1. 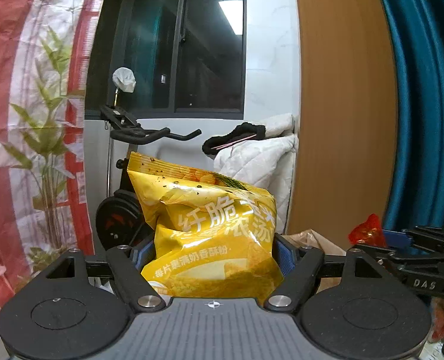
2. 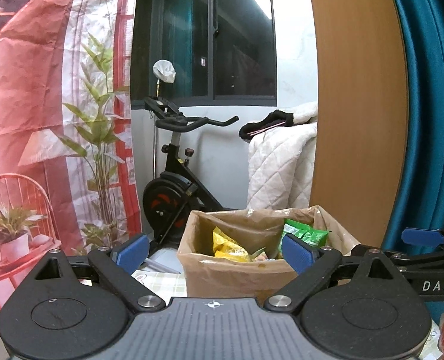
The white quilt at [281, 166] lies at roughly 842 millimeters from the camera.
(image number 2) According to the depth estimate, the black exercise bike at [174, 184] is 1318 millimeters from the camera.
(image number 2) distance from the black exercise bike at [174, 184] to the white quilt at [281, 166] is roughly 711 millimeters
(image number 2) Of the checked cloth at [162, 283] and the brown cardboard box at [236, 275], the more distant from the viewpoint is the checked cloth.
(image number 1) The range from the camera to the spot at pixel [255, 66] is 1129 millimeters.
